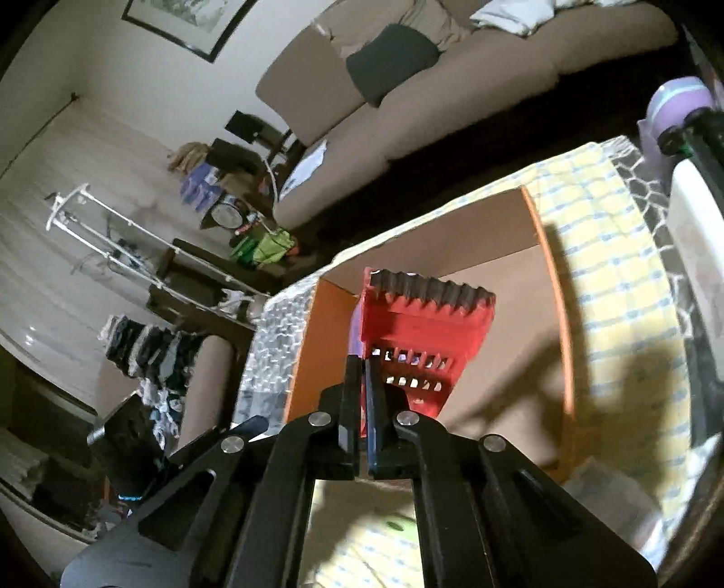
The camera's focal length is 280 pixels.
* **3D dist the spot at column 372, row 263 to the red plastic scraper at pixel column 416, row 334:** 25.2 cm
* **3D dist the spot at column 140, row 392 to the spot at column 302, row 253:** 120.7 cm
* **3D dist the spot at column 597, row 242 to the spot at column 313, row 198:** 99.0 cm
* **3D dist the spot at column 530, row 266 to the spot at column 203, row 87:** 206.3 cm
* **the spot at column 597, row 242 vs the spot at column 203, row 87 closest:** the spot at column 597, row 242
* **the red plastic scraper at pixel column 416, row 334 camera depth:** 11.3 cm
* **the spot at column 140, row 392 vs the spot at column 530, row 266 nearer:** the spot at column 530, row 266
